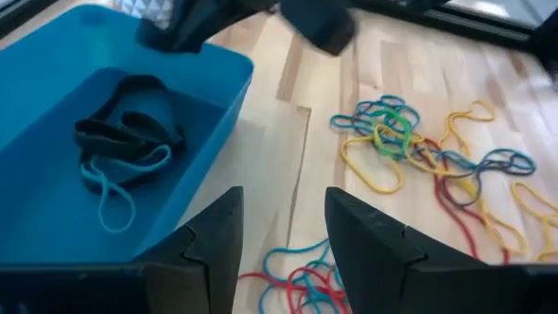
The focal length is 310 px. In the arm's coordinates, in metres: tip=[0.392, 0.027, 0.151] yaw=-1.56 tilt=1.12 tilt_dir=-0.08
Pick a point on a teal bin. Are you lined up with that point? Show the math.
Teal bin: at (25, 204)
Going straight down, the gripper lands at: (237, 313)
Gap right in the image ≈ -0.170 m
Gap up in the image ≈ 0.067 m
Image right, in the arm's axes = (cos(yaw), sin(yaw)) = (cos(-1.56), sin(-1.56)) = (0.011, -1.000)
Image up, in the arm's axes = (-sin(yaw), cos(yaw)) = (1.000, 0.011)
Move = gap right · image right + gap up · image up = -0.170 · (0.011, -1.000) + 0.067 · (1.000, 0.011) = (0.065, 0.171) m
Target = tip + move = (0.392, 0.027) + (0.065, 0.171) = (0.457, 0.198) m
Length of the move = √(0.065² + 0.171²) = 0.183 m
Lined up (within 0.02 m)? 0.183 ≥ 0.02, so no
